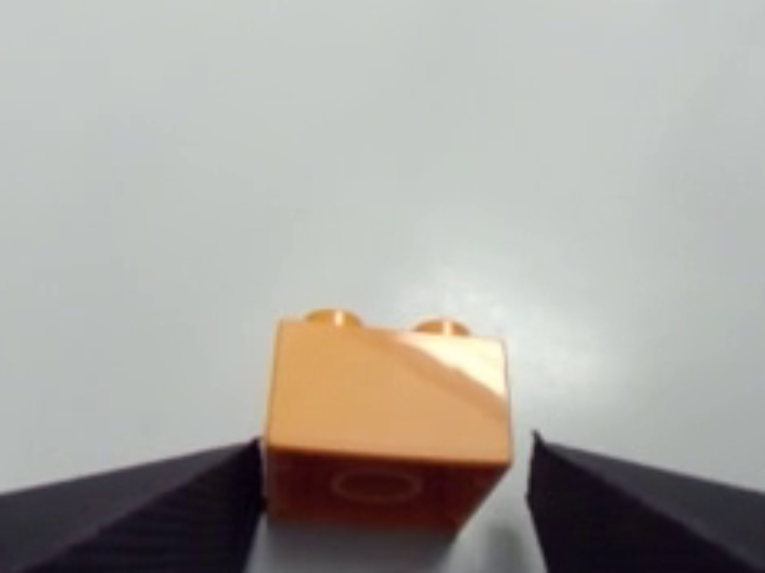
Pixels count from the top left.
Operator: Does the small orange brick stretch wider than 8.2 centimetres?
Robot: no
